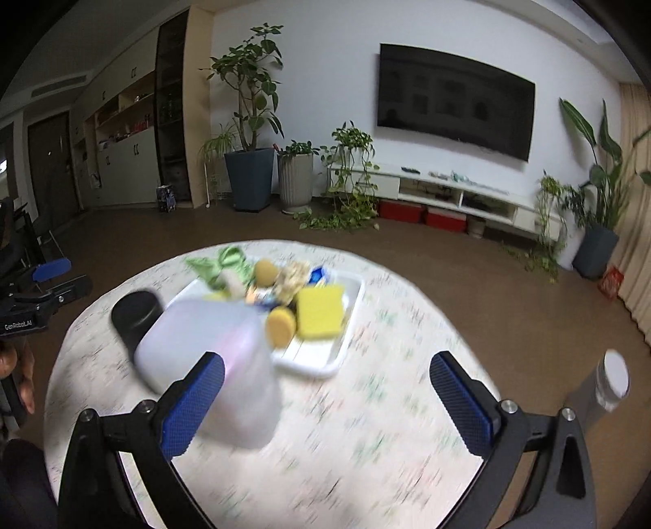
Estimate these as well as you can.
Pick the nearer of the green cloth @ (221, 260) and the round yellow sponge @ (281, 321).
[A] the green cloth [B] the round yellow sponge
[B]
So how far away from us is the white translucent container @ (249, 384) in this picture?
[A] 31.8 centimetres [B] 4.5 centimetres [C] 16.6 centimetres [D] 8.7 centimetres
[C]
What's the spatial distance between point (294, 166) and the white translucent container @ (249, 384)?
[A] 178.3 centimetres [B] 45.5 centimetres [C] 90.1 centimetres [D] 353.0 centimetres
[A]
How much larger is the depth of point (130, 192) than that of point (446, 223)?
[A] 74.0 centimetres [B] 103.9 centimetres [C] 145.9 centimetres [D] 52.7 centimetres
[D]
Is the black cylinder @ (136, 315) nearer to the camera than point (411, 106), or the other way round?
[A] the black cylinder @ (136, 315) [B] point (411, 106)
[A]
